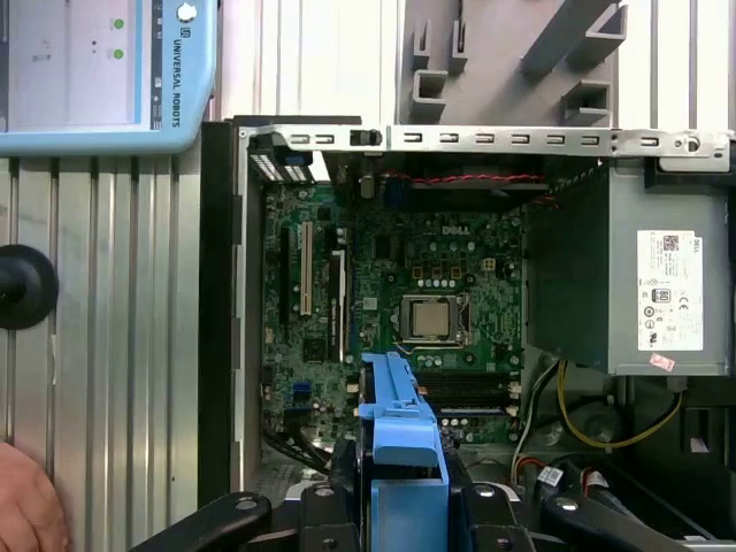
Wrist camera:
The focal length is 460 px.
Image-space vertical direction needed to move the white sticker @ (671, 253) onto the grey fixture board @ (484, 46): up or down? Return JSON. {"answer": "up"}
To place the grey fixture board @ (484, 46) at the horizontal centre of the image, should we move it left or right? Return JSON. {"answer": "left"}
i need to know: does the motherboard @ (366, 275) go farther from the camera or closer to the camera when it's moved to the white sticker? Return JSON. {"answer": "closer"}
With the grey fixture board @ (484, 46) as the fixed target, is the motherboard @ (366, 275) moved down or up in the image? Return JSON. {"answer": "up"}
To bring the grey fixture board @ (484, 46) to the white sticker, should the robot move it toward the left or the right side of the image? Return JSON. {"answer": "right"}
Horizontally in the photo, is the path from the motherboard @ (366, 275) to the white sticker to the right or to the left? Return JSON. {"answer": "right"}
